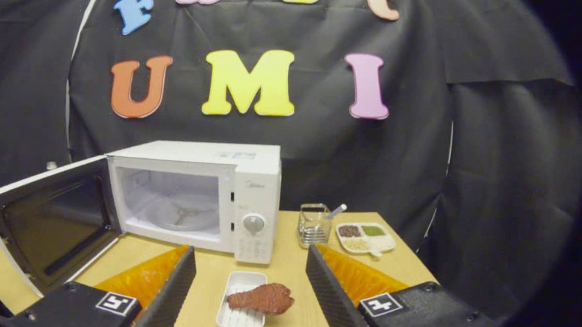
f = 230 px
Query: Give me the depth of the surface at 261,3. Reply in plain English.
Result: From where the picture was taken, the surface at 261,3 is about 75.6 cm away.
Query: How far back from the lens is the surface at 147,59? Reply in plain English.
Result: Relative to the camera, the surface at 147,59 sits at a depth of 72.6 cm.
Query: What distance is there between the surface at 322,85 and the surface at 147,59? Reply in plain English.
Result: The vector from the surface at 322,85 to the surface at 147,59 has a length of 75.8 cm.
Query: Estimate the real-world distance between the surface at 261,3 and the surface at 384,145. Reply in plain English.
Result: A straight line from the surface at 261,3 to the surface at 384,145 would be 88.1 cm long.
Query: Camera-to-surface at 437,153 range? Reply in plain English.
Result: The camera depth at the surface at 437,153 is 86.6 cm.
Query: Any idea how far the surface at 333,100 is from the surface at 329,141? Reply in plain English.
Result: The segment joining the surface at 333,100 and the surface at 329,141 has a length of 18.6 cm.
Query: Give me the range from the camera to the surface at 384,145. Reply in plain English.
Result: In this image, the depth of the surface at 384,145 is roughly 87.4 cm.
